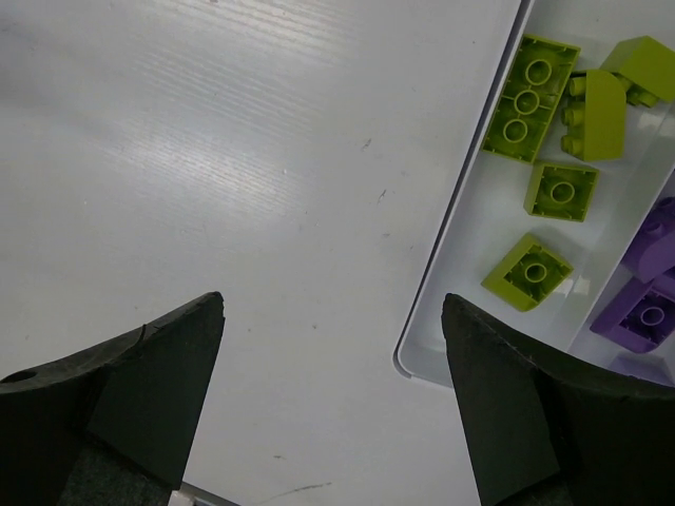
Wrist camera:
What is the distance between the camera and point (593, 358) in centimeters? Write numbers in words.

thirty centimetres

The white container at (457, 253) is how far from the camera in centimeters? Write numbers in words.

twenty-nine centimetres

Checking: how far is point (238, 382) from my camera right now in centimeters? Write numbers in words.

thirty-seven centimetres

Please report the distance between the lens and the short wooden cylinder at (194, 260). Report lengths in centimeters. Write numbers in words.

not visible

